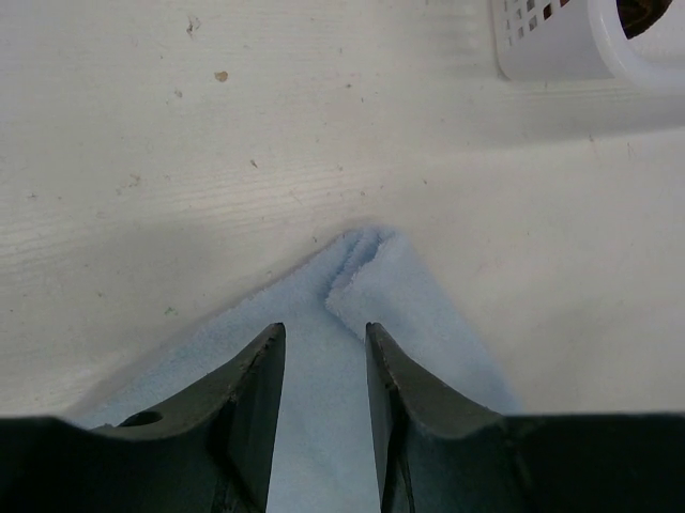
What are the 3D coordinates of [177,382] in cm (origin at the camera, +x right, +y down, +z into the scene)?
(-9.0, 6.4, 21.7)

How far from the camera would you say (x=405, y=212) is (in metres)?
0.262

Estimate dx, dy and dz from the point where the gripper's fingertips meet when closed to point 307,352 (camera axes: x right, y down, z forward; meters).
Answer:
(-0.016, 0.029, 0.095)

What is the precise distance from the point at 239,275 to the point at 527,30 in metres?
0.215

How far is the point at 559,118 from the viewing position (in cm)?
30.5

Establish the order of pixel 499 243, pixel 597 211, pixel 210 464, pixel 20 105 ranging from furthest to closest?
pixel 597 211
pixel 499 243
pixel 20 105
pixel 210 464

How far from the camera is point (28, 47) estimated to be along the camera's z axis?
0.186 m

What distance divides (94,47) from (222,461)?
21.0 cm

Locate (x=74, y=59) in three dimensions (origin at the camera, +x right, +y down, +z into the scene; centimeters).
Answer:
(-12.9, -9.4, 19.3)

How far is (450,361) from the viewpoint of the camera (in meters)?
0.270

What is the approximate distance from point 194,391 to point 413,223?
199 millimetres

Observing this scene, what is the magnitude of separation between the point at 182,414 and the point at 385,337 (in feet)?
0.219

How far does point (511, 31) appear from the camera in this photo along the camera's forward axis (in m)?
0.254

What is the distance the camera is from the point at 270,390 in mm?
113

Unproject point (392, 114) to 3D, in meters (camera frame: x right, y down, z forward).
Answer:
(0.026, -0.089, 0.255)

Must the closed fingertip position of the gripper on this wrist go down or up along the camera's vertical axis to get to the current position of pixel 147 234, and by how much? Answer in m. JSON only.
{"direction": "up", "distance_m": 0.037}

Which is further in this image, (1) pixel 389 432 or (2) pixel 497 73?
(2) pixel 497 73

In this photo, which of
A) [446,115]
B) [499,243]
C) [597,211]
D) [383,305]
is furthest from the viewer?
[597,211]

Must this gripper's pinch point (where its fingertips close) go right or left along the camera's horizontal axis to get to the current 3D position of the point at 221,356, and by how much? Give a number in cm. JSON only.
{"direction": "left", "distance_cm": 6.1}

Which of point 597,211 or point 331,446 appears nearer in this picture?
point 331,446

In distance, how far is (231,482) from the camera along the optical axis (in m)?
0.074

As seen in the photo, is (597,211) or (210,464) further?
(597,211)

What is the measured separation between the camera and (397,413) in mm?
77

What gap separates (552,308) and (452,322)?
98 mm

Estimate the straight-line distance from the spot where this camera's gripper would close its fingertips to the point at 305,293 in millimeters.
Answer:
94

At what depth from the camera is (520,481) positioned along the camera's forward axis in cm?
3.1

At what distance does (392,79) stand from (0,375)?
10.08 inches
